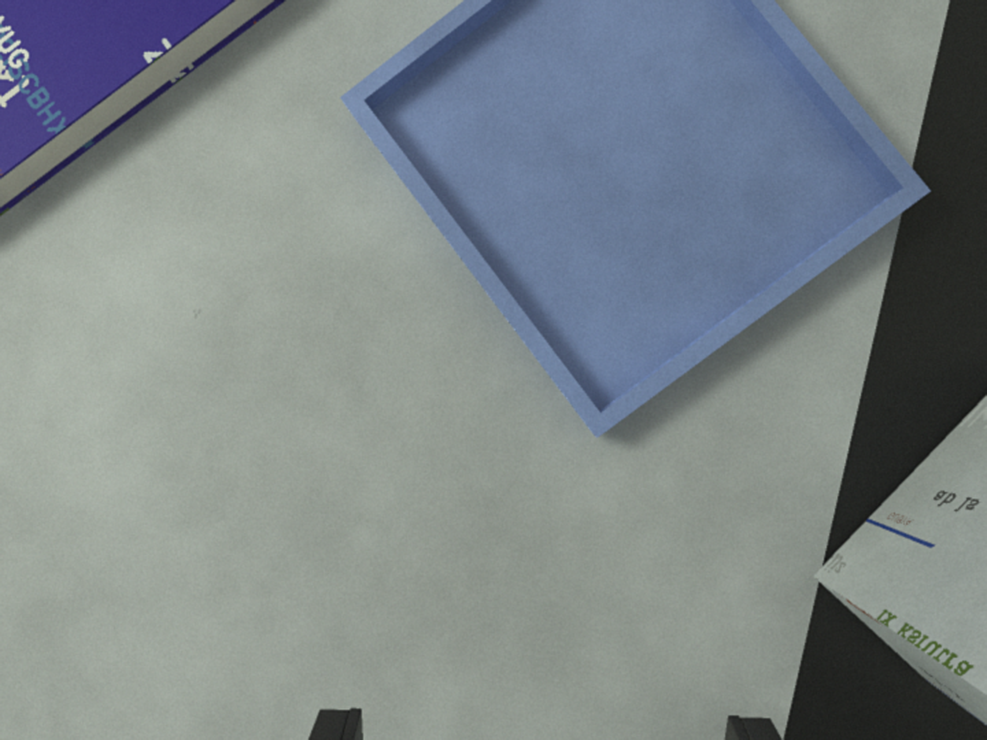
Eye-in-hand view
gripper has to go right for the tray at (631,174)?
Yes
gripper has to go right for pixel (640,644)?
Yes
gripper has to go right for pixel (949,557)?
Yes
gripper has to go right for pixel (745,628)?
Yes
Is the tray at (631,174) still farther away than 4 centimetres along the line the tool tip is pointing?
Yes
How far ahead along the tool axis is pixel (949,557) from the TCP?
1.2 inches
